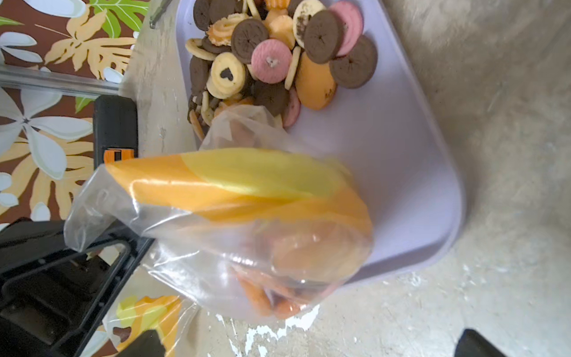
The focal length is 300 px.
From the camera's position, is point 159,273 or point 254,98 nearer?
point 159,273

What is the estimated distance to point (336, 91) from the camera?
206 millimetres

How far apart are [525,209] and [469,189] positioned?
24 mm

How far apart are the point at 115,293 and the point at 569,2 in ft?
0.813

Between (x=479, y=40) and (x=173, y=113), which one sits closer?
(x=479, y=40)

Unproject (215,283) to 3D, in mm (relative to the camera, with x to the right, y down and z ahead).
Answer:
(-36, 52, 161)

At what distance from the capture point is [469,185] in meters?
0.141

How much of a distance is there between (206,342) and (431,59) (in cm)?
40.9

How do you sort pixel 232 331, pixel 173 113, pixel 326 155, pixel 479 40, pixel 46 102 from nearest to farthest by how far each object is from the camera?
pixel 479 40 < pixel 326 155 < pixel 232 331 < pixel 173 113 < pixel 46 102

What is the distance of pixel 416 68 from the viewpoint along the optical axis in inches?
6.35

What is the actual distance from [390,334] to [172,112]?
438 mm

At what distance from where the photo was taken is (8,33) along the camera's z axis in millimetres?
668

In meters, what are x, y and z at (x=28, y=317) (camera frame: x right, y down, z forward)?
(-0.126, 0.064, 0.159)

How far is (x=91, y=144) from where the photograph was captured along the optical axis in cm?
84.7

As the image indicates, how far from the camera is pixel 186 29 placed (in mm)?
428

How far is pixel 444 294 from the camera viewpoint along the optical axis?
153 mm

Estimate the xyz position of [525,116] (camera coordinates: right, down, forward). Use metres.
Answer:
(0.105, -0.025, 0.123)

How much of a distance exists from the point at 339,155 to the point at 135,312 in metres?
0.361

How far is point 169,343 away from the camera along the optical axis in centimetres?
40.8

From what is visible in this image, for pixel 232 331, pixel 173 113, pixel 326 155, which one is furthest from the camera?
pixel 173 113

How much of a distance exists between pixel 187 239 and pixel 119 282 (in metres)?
0.055

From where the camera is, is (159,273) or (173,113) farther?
(173,113)

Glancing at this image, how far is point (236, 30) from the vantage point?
230 millimetres
